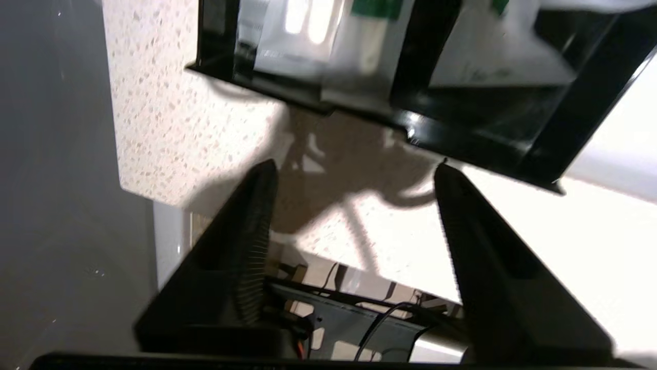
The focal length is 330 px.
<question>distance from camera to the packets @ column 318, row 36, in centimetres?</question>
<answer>18.5 centimetres</answer>
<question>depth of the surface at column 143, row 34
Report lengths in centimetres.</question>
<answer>24.2 centimetres</answer>
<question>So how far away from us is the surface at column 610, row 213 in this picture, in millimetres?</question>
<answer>222 millimetres</answer>
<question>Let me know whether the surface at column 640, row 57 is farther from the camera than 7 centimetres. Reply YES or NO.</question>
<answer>YES</answer>
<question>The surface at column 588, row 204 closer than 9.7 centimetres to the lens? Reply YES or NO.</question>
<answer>NO</answer>
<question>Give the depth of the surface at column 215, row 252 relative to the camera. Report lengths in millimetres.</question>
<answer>90 millimetres</answer>
